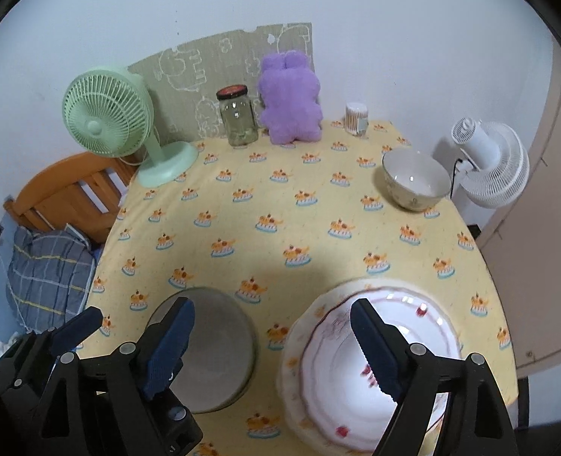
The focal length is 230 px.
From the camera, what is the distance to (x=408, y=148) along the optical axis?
0.359 meters

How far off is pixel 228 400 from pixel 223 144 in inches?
21.68

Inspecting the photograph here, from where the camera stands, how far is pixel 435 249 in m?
0.308

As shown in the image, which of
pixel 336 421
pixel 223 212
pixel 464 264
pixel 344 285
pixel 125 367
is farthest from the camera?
pixel 223 212

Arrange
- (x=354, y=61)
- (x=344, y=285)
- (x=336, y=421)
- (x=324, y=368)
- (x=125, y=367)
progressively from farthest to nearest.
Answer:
(x=354, y=61), (x=344, y=285), (x=324, y=368), (x=336, y=421), (x=125, y=367)

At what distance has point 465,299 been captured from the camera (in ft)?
0.817

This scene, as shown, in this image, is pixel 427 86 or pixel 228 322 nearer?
pixel 228 322

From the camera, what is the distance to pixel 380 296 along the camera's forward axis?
230 millimetres

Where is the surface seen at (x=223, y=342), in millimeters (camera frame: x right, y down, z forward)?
(-49, 99, 180)

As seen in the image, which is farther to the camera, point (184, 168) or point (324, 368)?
point (184, 168)

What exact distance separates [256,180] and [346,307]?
302 mm

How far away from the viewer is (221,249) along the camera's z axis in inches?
13.87

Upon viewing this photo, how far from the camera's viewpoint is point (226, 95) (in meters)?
0.433

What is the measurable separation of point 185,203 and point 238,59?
364 millimetres

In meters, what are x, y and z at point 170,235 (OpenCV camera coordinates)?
(-0.197, 0.012, 0.384)

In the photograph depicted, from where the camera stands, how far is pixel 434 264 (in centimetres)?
29.3

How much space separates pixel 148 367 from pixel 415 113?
78.3 cm

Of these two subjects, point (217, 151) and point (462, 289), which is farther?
point (217, 151)

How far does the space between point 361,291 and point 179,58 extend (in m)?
0.607

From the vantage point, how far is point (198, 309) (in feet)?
0.672

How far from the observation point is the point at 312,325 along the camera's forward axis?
22.6 centimetres

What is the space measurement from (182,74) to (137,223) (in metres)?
0.378

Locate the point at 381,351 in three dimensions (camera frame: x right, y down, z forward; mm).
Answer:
(40, 48, 76)
